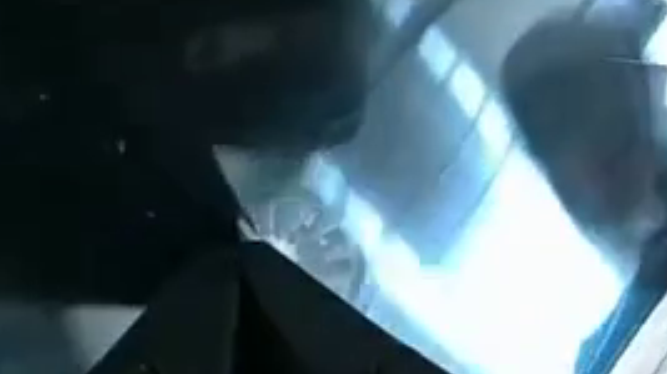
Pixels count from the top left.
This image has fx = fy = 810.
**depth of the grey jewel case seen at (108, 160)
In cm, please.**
11cm.

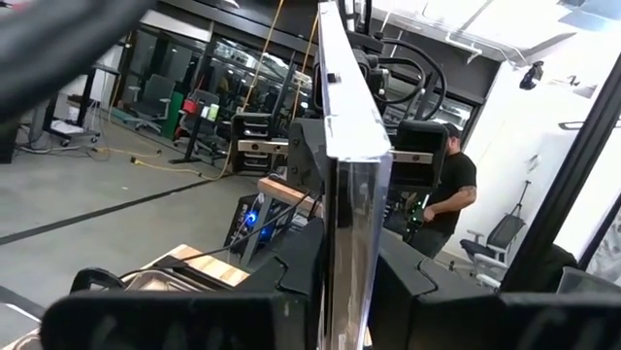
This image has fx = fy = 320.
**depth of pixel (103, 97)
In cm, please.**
453cm.

